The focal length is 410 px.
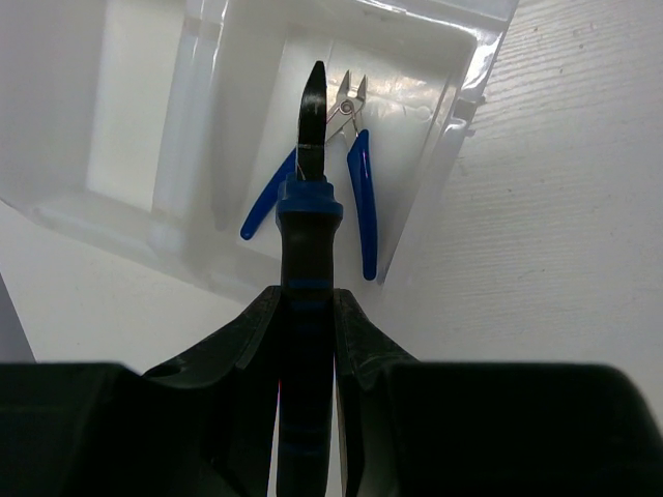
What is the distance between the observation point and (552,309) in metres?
0.253

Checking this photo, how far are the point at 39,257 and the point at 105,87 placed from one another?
15.2cm

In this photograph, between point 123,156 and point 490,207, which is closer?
point 490,207

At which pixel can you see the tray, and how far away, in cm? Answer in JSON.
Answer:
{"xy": [124, 113], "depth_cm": 27.3}

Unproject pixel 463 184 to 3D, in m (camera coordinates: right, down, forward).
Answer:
(0.084, -0.041, 0.244)

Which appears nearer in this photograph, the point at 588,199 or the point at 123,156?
the point at 588,199

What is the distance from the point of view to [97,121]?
0.909 ft

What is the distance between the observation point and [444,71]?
0.227 meters

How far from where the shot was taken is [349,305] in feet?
0.404

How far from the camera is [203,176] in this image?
206 millimetres

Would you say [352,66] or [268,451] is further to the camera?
[352,66]

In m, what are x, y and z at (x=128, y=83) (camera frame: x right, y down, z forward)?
(-0.129, -0.112, 0.267)

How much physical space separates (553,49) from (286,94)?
15.0 cm

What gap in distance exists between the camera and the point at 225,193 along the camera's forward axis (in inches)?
9.96

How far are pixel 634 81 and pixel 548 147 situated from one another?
0.050 m

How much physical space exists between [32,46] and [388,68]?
0.239 metres

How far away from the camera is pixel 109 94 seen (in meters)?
0.271

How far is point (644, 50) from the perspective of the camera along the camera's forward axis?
0.207 metres
